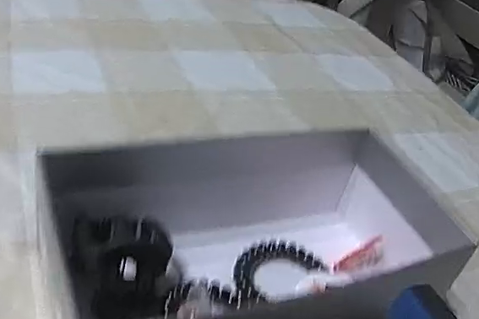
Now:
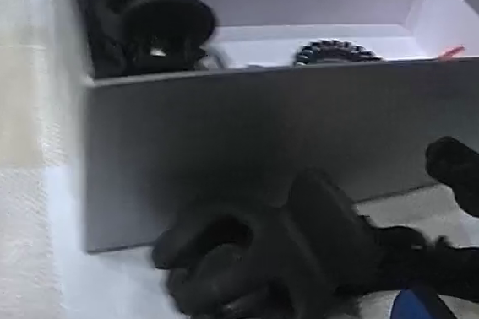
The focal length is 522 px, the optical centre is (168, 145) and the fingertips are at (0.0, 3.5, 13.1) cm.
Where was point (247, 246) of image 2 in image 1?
out of view
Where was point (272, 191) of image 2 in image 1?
out of view
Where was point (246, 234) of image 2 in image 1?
out of view
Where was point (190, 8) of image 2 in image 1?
[154, 248]
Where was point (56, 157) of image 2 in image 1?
out of view
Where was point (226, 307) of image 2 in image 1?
out of view
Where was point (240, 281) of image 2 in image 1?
out of view
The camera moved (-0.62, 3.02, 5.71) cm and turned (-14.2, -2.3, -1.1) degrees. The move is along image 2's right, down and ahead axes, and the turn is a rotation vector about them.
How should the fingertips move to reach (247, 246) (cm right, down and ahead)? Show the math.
Same point in image 1: out of view, so can't triangulate
Estimated depth ≈ 12.8 cm
Right of the camera = (x - centre x) * depth / focal length = (247 - 168) * 12.8 / 522 = 1.9 cm
Down from the camera = (y - centre y) * depth / focal length = (246 - 145) * 12.8 / 522 = 2.5 cm
From the fingertips = (right, down, depth) - fingertips = (1.9, 2.5, 12.8) - (0.0, 3.5, 13.1) = (1.9, -1.0, -0.3) cm
Between the fingers? maybe
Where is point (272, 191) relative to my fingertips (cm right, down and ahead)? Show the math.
Same point in image 1: out of view, so can't triangulate
Estimated depth ≈ 14.6 cm
Right of the camera = (x - centre x) * depth / focal length = (272 - 168) * 14.6 / 522 = 2.9 cm
Down from the camera = (y - centre y) * depth / focal length = (191 - 145) * 14.6 / 522 = 1.3 cm
From the fingertips = (right, down, depth) - fingertips = (2.9, 1.3, 14.6) - (0.0, 3.5, 13.1) = (2.9, -2.2, 1.5) cm
Between the fingers? no
